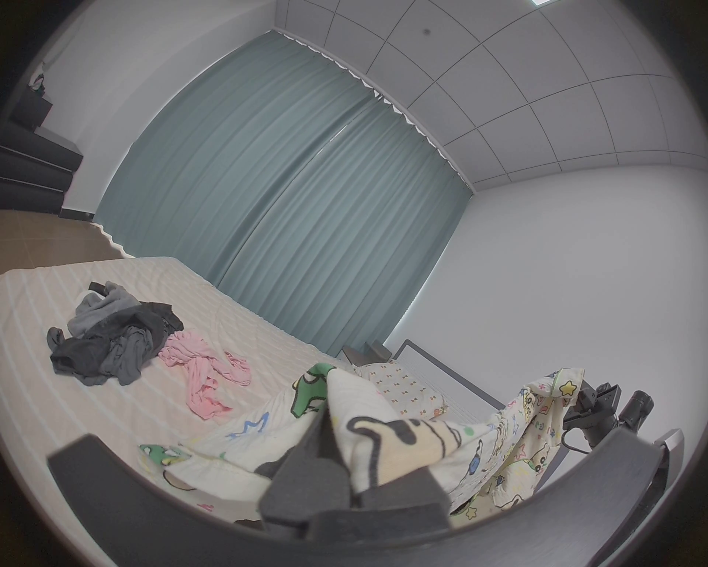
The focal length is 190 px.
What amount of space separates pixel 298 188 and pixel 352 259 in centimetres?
78.3

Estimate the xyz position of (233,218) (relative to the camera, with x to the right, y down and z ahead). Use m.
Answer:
(-0.971, -0.527, 1.354)

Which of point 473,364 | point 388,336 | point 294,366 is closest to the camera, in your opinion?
point 294,366

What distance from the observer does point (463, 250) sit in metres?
1.786

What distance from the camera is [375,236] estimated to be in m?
1.774

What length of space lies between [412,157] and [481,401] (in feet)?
7.398

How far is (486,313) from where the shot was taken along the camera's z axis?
1.213 metres

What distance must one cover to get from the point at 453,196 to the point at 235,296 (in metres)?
2.536

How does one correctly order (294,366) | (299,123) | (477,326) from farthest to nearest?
(299,123)
(477,326)
(294,366)

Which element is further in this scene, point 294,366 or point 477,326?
point 477,326

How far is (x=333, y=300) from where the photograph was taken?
173.0 cm

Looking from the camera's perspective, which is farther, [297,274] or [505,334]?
[297,274]

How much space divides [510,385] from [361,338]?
1358 millimetres

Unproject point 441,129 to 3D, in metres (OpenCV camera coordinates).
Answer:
(0.974, -1.687, 1.613)

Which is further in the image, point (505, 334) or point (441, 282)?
point (441, 282)

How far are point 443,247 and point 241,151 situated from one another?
2246 mm

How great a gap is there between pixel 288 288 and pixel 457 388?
148.3 cm

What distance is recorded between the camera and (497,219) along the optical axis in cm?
158.7

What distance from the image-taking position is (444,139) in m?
1.714

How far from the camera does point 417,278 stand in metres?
2.003

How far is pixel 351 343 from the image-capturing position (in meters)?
1.868

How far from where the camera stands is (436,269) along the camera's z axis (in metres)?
1.988

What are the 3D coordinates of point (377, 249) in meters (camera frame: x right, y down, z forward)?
(0.231, -0.322, 1.798)
